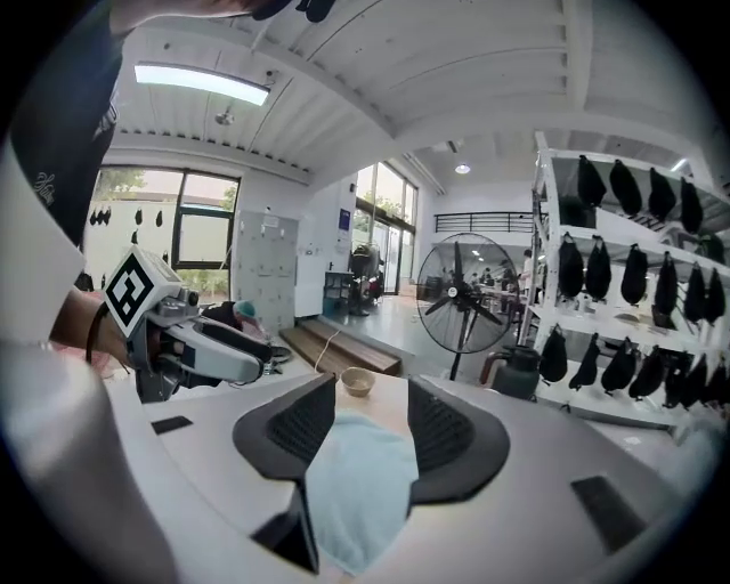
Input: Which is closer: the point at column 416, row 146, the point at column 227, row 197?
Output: point at column 416, row 146
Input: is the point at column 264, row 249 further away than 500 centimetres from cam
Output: No.
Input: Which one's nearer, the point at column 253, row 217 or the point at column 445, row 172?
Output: point at column 253, row 217
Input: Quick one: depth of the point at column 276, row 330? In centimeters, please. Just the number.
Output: 252
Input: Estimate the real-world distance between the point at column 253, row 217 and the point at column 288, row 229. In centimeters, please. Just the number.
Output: 55
